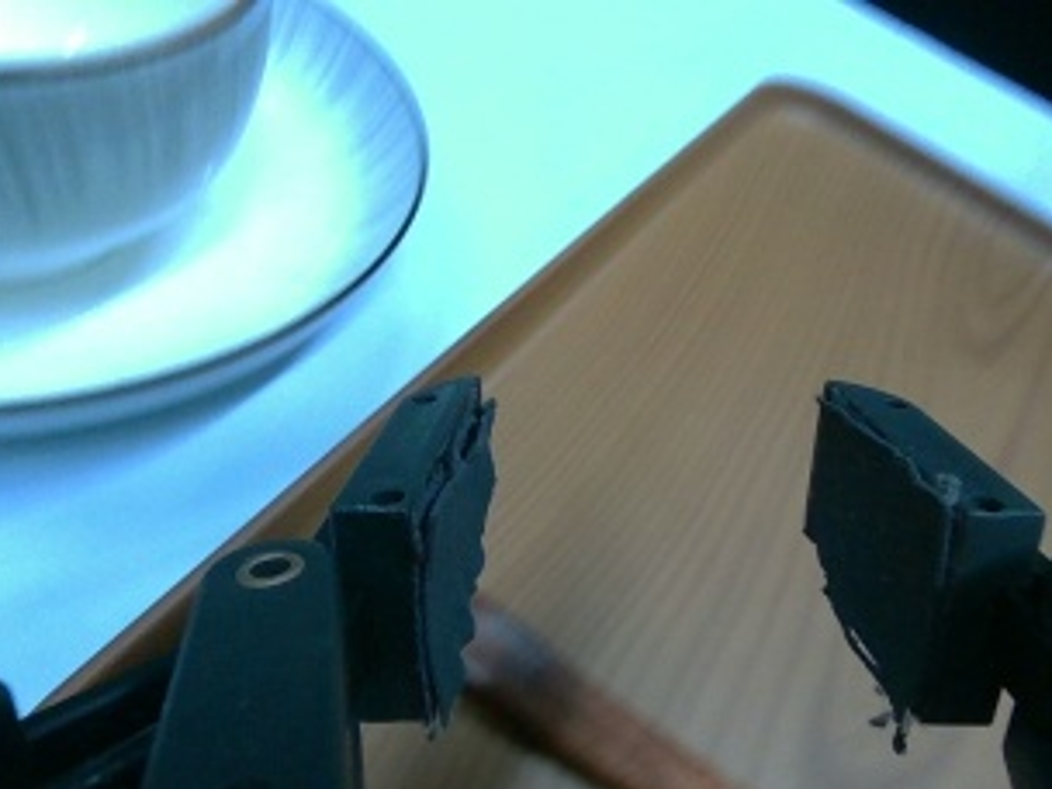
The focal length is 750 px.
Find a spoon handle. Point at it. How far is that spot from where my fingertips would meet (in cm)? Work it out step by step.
Where the fingertips would meet: at (645, 465), depth ≈ 11.4 cm
Spoon handle: at (576, 718), depth ≈ 13.8 cm
Forward = object depth - fingertip depth = 13.8 - 11.4 = 2.4 cm
Right of the fingertips ≈ -1.1 cm
Down from the fingertips ≈ 4.8 cm
Total distance = √(forward² + right² + down²) = √(2.4² + (-1.1)² + 4.8²) = 5.5 cm
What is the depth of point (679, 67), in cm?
33.4
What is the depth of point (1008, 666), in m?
0.073
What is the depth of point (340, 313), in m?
0.186
